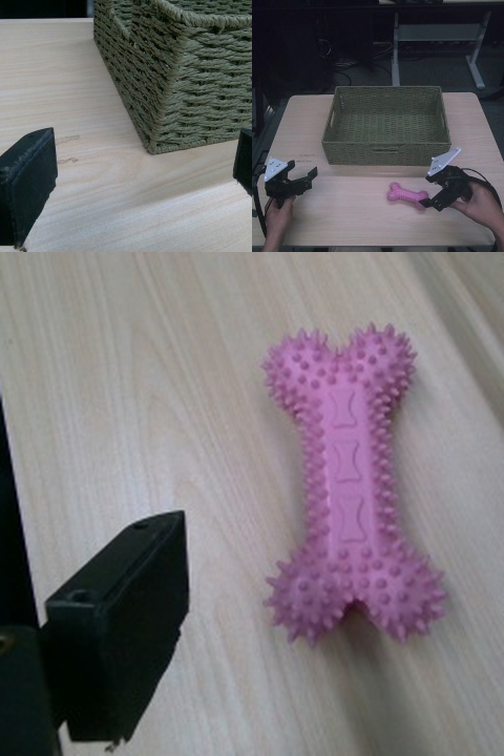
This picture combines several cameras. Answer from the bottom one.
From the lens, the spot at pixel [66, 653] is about 6.9 centimetres away.
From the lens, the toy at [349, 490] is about 15.1 centimetres away.
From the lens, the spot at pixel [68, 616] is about 6.7 centimetres away.
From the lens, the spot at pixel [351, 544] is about 14.5 centimetres away.
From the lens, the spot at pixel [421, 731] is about 14.8 centimetres away.
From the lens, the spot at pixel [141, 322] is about 22.4 centimetres away.
